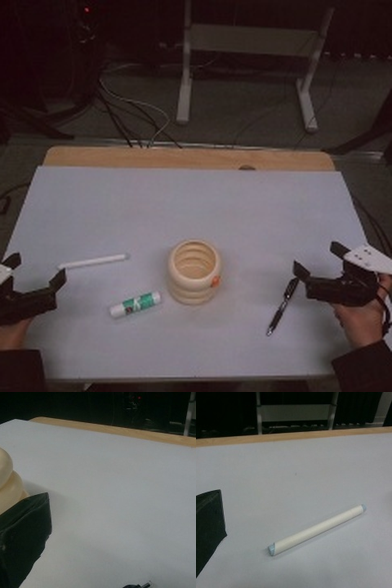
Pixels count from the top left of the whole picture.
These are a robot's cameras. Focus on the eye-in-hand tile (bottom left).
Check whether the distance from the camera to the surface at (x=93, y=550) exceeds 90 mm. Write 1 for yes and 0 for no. 1
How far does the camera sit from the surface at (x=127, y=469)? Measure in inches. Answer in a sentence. From where the picture was taken, the surface at (x=127, y=469) is about 12.7 in away.
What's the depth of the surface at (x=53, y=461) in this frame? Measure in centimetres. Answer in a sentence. Relative to the camera, the surface at (x=53, y=461) sits at a depth of 38.6 cm.
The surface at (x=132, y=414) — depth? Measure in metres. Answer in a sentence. The distance from the camera to the surface at (x=132, y=414) is 1.773 m.
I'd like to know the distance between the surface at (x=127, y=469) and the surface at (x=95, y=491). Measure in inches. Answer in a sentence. The distance separating the surface at (x=127, y=469) and the surface at (x=95, y=491) is roughly 3.1 in.
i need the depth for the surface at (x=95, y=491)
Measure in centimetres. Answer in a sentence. In this image, the depth of the surface at (x=95, y=491) is roughly 29.0 cm.
